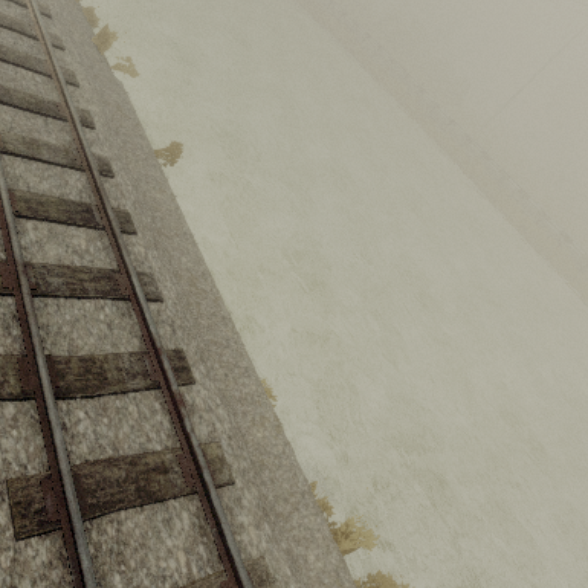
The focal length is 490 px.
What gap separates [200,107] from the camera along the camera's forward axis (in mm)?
16253

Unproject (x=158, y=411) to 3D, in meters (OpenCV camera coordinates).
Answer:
(-1.69, 1.45, 5.81)

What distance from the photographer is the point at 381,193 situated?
844 inches

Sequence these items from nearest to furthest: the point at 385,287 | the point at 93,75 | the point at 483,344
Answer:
1. the point at 93,75
2. the point at 385,287
3. the point at 483,344

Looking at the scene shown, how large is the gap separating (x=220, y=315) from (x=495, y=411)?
9469 mm

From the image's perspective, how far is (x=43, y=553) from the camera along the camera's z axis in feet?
13.3

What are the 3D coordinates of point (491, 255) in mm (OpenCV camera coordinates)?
(9347, -1801, 24930)

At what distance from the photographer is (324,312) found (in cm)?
1233

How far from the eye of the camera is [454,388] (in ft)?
44.6

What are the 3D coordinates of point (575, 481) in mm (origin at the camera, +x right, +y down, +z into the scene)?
(7445, 5071, 13923)

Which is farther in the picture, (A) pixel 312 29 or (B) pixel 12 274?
(A) pixel 312 29

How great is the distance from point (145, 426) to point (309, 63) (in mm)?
29140

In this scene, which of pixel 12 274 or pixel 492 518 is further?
pixel 492 518

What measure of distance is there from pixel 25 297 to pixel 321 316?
769cm

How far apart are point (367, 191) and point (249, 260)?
33.3ft

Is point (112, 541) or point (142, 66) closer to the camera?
point (112, 541)

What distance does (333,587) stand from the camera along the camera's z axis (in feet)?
19.5

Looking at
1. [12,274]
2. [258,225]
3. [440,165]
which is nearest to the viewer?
[12,274]

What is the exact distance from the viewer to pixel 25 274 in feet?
18.4

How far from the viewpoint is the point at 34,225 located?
6534 millimetres

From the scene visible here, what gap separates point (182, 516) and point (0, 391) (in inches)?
91.8

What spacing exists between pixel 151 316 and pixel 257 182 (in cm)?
939
